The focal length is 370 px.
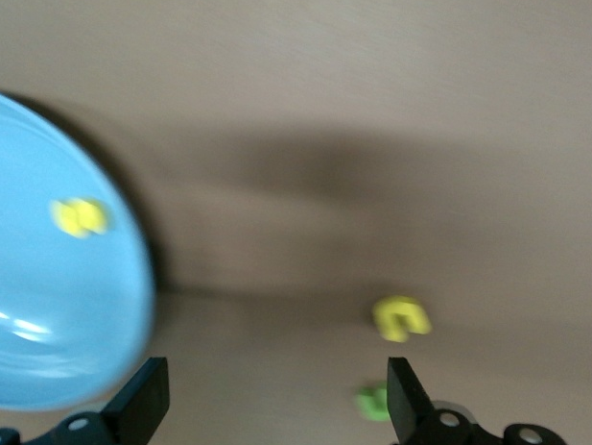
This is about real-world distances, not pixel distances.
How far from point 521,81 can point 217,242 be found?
176 mm

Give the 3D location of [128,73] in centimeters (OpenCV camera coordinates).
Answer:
(-8.5, -7.5, 18.8)

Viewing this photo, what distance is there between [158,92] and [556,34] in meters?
0.191

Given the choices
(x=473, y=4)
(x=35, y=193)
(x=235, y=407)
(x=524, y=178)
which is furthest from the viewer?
(x=235, y=407)

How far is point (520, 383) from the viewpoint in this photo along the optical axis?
22.7cm

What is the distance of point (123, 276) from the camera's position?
218mm

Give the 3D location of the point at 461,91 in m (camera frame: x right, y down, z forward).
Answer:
(0.080, -0.063, 0.178)

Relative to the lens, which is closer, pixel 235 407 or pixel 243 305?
pixel 243 305

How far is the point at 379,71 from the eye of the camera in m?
0.178

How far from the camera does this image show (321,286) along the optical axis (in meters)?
0.218

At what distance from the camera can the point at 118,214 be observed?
18.9 cm

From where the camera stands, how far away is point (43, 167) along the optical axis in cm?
20.4

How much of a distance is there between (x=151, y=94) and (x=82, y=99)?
0.038 meters

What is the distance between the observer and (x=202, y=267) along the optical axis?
0.721 ft

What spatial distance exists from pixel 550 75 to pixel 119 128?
0.216m

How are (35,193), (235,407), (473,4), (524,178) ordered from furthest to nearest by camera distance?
(235,407)
(35,193)
(524,178)
(473,4)

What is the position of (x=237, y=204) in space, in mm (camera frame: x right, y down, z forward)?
(-32, -10, 206)

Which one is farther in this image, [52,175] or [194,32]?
[52,175]

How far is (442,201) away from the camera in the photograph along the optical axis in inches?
7.70

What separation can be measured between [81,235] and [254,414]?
161 millimetres

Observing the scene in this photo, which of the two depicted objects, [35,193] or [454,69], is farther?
[35,193]

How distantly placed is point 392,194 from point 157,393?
14.2 cm

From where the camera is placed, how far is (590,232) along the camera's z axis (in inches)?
7.64
